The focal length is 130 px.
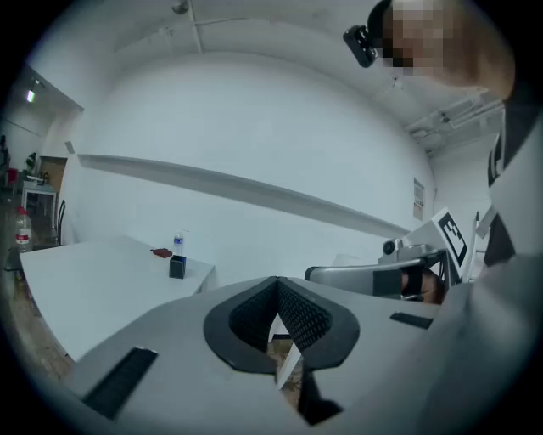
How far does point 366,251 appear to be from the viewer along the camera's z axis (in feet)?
3.56

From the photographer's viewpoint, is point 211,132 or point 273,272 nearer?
point 211,132

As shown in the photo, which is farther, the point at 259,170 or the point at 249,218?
the point at 249,218

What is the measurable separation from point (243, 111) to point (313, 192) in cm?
75.9

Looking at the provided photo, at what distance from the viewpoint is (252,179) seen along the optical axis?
0.77 meters

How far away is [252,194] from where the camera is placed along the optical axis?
91.0 cm

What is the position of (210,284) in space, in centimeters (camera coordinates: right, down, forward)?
(-48.4, 52.6, 88.0)

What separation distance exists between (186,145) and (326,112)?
1.10 meters

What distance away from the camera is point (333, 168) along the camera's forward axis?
2.777 feet

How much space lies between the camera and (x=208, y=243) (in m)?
0.88

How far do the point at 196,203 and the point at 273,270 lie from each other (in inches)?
30.33

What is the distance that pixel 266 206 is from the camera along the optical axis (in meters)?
0.93

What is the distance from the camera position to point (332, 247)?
1021 millimetres

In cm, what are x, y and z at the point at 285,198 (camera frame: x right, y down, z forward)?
(9.5, -14.0, 94.6)

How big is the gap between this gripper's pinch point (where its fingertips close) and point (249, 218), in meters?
0.82

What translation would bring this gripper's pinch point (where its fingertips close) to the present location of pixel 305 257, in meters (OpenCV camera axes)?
(0.251, 0.275, 0.878)

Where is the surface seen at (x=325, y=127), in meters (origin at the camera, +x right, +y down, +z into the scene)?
(0.408, -0.700, 0.834)

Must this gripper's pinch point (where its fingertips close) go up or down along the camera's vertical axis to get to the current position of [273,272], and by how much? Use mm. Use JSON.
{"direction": "down", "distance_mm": 378}

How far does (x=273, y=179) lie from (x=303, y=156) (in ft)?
0.88

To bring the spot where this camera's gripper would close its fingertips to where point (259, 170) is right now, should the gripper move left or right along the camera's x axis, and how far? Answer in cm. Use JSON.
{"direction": "left", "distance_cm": 9.3}

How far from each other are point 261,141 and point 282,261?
876mm

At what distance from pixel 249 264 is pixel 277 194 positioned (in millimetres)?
569

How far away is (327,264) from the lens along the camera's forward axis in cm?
102.0

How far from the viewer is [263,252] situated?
0.94m

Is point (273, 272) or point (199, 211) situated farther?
point (273, 272)
